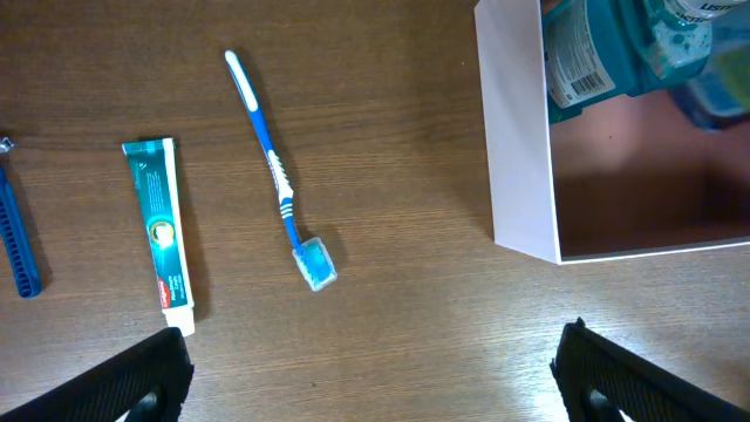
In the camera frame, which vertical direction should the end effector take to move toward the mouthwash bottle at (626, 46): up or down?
up
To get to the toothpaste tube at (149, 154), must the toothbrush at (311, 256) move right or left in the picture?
left
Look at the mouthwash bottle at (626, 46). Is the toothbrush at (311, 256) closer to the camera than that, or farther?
farther
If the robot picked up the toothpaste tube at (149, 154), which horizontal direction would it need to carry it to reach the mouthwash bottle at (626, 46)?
right
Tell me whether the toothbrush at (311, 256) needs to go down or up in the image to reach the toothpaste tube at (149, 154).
up
